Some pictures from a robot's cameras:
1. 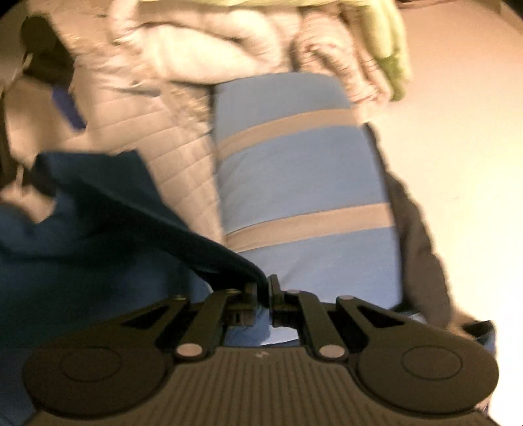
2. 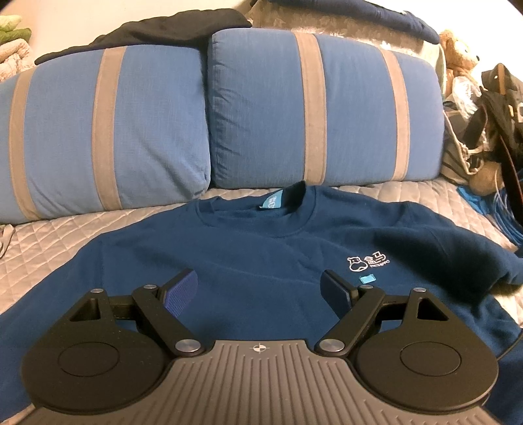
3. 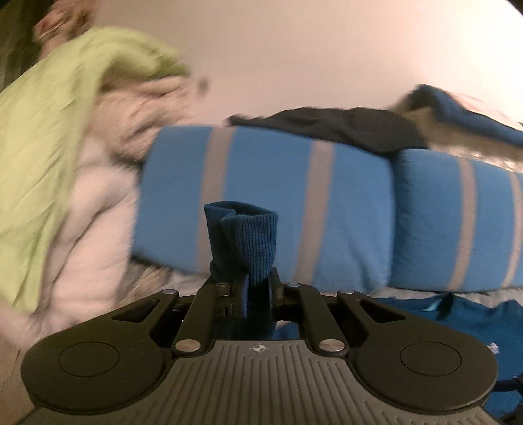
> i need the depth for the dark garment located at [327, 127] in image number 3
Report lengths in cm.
It's about 47.9 centimetres away.
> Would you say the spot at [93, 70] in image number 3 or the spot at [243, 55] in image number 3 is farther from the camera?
That would be the spot at [243, 55] in image number 3.
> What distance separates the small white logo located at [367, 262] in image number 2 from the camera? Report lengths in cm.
Roughly 28.3 centimetres.
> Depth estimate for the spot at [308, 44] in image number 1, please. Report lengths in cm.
It's roughly 45.0 centimetres from the lens.
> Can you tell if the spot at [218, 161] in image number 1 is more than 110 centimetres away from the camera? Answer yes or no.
No
